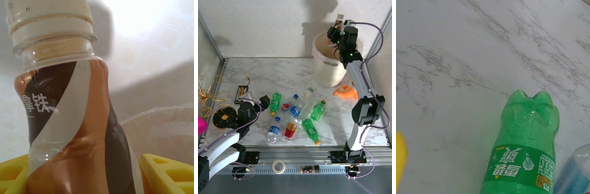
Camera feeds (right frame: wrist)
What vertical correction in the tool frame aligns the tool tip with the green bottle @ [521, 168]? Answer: down by 0.079 m
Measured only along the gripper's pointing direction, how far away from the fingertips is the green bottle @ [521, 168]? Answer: 0.050 m
